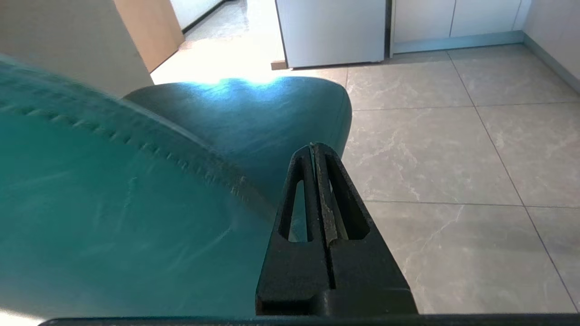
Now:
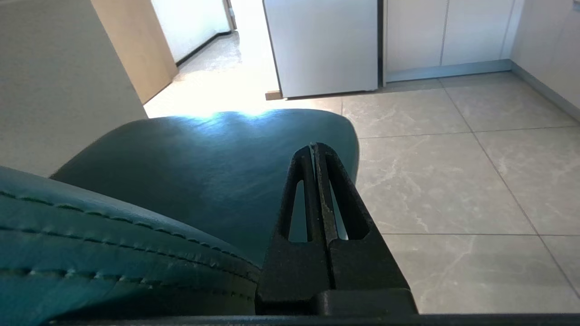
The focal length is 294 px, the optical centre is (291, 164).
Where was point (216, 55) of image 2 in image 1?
[223, 22]
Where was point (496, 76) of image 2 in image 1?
[506, 49]
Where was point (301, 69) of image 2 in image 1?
[307, 38]
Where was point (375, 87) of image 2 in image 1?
[381, 58]
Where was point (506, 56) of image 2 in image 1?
[519, 27]
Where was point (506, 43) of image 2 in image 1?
[519, 15]
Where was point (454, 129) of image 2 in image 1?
[456, 102]
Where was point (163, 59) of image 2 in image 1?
[170, 28]
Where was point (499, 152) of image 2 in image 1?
[498, 126]
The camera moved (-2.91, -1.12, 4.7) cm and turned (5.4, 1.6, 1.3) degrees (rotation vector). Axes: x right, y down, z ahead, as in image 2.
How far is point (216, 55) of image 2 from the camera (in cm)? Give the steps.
Same point in image 1: (223, 22)
Lens distortion: small
Corrected for the turn = (223, 22) rotated by (-5.4, -1.6, -1.3) degrees = (214, 56)
Disparity in x = 214 - 216 = -2 px, too small to triangulate
Depth by eye ≈ 315.1 cm
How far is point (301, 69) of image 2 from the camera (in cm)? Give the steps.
Same point in image 1: (307, 38)
Lens distortion: small
Corrected for the turn = (307, 38) rotated by (-5.4, -1.6, -1.3) degrees = (296, 69)
Disparity in x = 296 - 301 = -5 px, too small to triangulate
Depth by eye ≈ 181.1 cm
